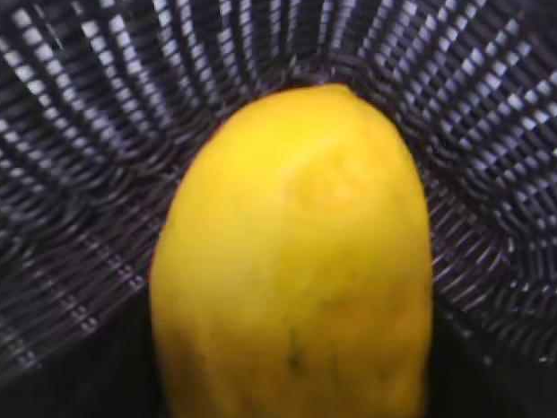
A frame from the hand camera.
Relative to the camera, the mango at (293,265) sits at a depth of 3.1 in.
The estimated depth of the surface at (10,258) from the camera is 7.9 in.
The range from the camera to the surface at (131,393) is 4.2 in.
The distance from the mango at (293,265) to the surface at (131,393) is 2.2 in.
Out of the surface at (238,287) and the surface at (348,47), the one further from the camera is the surface at (348,47).
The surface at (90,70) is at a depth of 8.4 in.
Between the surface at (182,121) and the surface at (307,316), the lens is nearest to the surface at (307,316).
